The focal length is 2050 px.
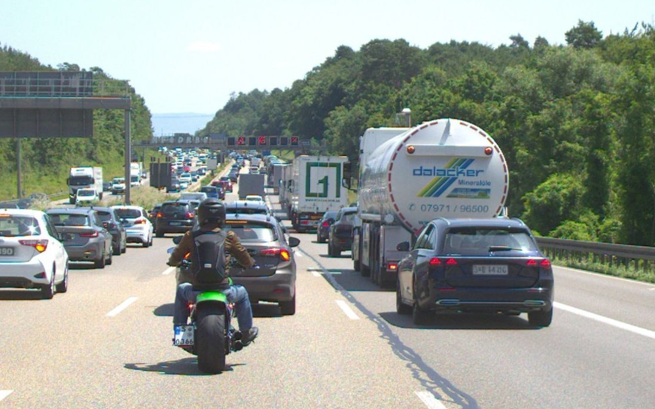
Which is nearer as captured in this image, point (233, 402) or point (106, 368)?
point (233, 402)

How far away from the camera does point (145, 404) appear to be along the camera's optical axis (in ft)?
52.7

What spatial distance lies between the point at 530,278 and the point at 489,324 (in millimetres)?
1212

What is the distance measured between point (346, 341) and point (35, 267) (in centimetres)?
1033

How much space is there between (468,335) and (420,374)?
20.9 feet

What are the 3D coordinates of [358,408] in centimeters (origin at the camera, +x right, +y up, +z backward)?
(24, -157, -1592)

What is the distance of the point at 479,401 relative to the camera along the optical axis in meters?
16.7

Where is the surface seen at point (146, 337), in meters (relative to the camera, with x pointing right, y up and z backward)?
(-2.13, -1.55, -24.02)

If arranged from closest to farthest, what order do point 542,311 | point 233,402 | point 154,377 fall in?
1. point 233,402
2. point 154,377
3. point 542,311

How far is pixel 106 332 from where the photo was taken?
2494 centimetres

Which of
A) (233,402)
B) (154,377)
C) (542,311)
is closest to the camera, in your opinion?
(233,402)

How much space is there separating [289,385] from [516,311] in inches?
394

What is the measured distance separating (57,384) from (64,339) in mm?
6059

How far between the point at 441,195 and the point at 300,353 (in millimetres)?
18075

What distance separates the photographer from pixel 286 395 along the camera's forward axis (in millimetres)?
16955

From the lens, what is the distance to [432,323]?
28188 mm

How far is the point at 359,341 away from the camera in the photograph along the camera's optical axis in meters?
24.1

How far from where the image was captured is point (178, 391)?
17.2 m

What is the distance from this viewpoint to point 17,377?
18.3 metres

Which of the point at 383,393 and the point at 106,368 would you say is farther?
the point at 106,368

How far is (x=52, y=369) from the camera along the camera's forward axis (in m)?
19.2

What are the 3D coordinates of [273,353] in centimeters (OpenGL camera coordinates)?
(-58, -158, -2195)

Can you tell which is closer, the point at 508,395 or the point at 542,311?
the point at 508,395
